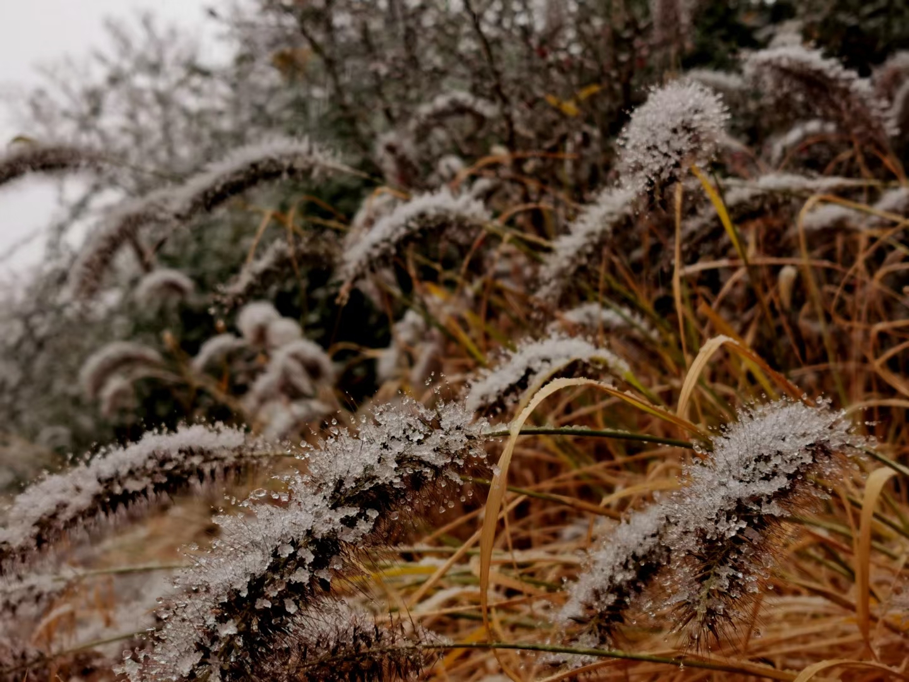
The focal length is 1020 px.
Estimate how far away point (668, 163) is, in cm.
41.3
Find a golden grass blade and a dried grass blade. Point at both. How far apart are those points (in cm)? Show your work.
Golden grass blade: pixel (507, 458), depth ~ 34.3 cm
Dried grass blade: pixel (865, 549), depth ~ 34.1 cm
Gap in the image plane ~ 12.3 cm
Depth gap = 34.3 - 34.1 = 0.2 cm
Straight-line distance = sqrt(gap in the image plane**2 + depth gap**2) = sqrt(12.3**2 + 0.2**2) = 12.3 cm
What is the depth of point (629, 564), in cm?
36.9
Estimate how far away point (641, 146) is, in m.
0.42
